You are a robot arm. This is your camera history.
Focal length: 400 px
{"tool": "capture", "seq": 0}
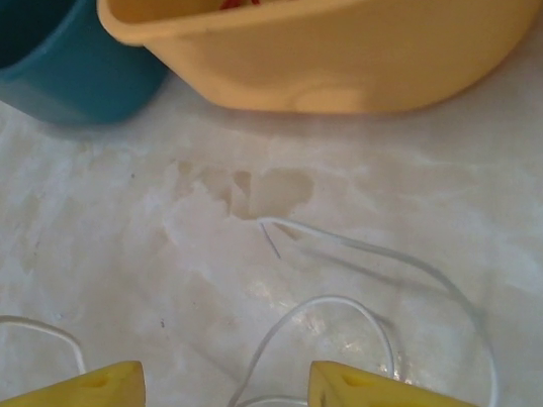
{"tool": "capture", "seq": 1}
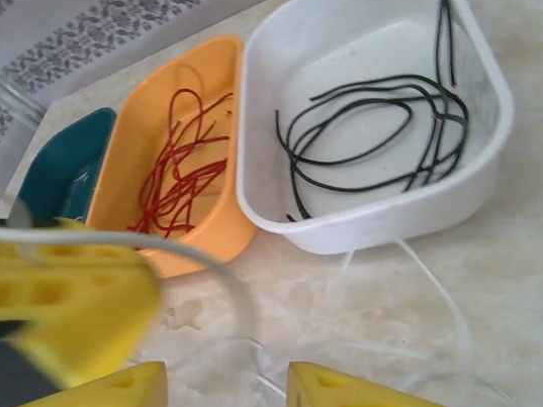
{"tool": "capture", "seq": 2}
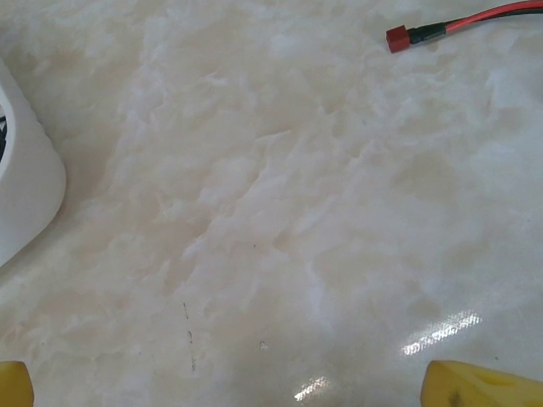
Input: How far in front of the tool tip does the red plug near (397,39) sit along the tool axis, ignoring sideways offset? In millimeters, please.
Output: 191
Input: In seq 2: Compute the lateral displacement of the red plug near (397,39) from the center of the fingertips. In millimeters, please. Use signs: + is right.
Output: 103
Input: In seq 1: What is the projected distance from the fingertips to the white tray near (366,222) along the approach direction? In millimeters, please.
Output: 135
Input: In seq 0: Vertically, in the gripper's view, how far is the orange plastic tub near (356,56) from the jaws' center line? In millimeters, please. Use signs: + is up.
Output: 69
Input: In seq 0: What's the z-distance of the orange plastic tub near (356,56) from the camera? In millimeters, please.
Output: 110
